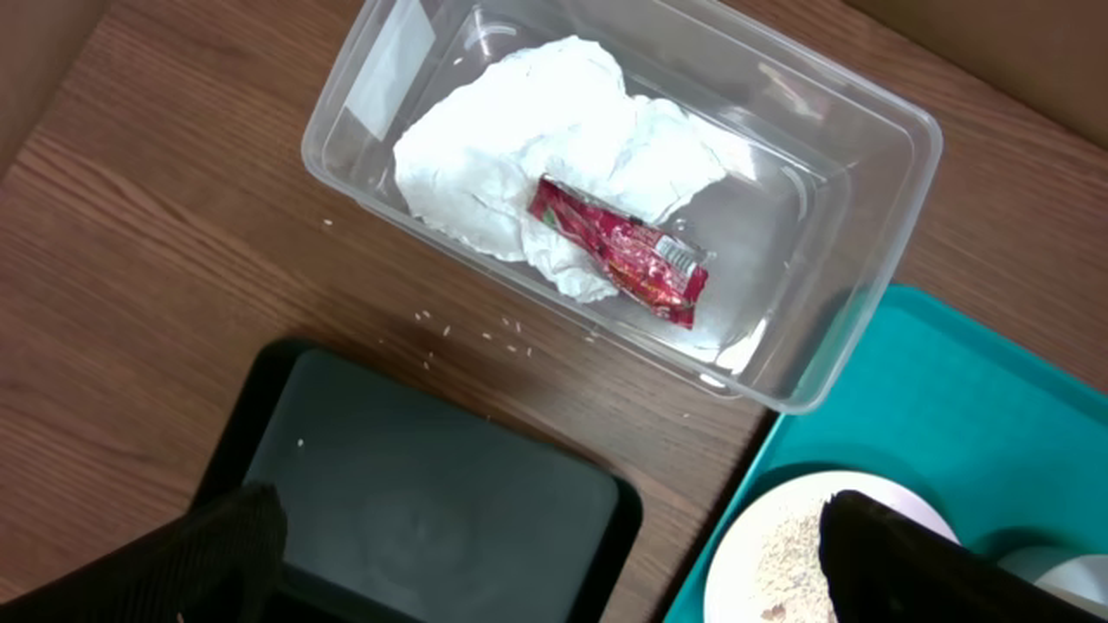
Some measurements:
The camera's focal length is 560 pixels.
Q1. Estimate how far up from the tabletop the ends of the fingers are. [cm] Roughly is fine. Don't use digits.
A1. thirty-one centimetres

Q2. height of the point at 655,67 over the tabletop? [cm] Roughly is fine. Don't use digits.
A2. two centimetres

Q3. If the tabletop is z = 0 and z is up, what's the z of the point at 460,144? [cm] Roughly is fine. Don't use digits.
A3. two centimetres

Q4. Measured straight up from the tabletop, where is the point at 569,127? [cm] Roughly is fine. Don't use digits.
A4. three centimetres

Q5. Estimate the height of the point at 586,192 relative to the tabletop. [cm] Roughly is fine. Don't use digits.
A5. three centimetres

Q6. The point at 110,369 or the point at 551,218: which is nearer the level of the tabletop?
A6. the point at 110,369

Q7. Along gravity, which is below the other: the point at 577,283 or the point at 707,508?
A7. the point at 707,508

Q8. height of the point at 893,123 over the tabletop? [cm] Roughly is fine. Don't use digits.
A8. ten centimetres

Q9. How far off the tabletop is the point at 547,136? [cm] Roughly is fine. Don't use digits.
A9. three centimetres

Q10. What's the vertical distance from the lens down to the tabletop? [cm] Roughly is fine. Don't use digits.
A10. forty-one centimetres

